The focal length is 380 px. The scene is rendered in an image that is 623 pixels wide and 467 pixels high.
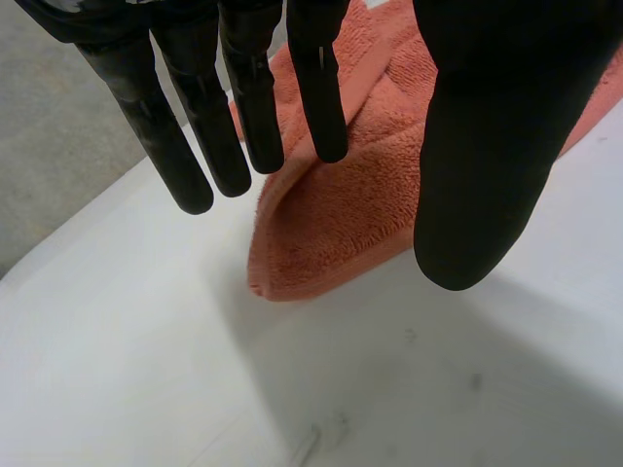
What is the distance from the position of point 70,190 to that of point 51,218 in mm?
51

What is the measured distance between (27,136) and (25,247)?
16.3cm

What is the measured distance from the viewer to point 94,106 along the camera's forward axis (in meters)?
0.54

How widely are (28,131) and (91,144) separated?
7.4cm

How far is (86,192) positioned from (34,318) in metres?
0.29

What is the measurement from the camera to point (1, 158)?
1.682ft

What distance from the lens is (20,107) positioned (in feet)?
1.66

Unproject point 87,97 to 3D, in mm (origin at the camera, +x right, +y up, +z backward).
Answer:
(-318, 196, -534)

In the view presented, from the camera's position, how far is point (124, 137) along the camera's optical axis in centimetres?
57.2

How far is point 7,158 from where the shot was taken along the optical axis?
1.693 feet

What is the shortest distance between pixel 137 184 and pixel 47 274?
5.67 inches

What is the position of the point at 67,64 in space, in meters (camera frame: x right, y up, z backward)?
(-0.331, 0.233, -0.512)

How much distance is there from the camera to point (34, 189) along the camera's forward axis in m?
0.54

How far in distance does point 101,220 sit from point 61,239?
0.09 meters

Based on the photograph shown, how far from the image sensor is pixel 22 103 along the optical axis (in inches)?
19.85

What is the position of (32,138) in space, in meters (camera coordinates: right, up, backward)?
(-0.385, 0.135, -0.521)

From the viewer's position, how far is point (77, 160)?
0.55m

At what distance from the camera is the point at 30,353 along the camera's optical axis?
0.29 meters
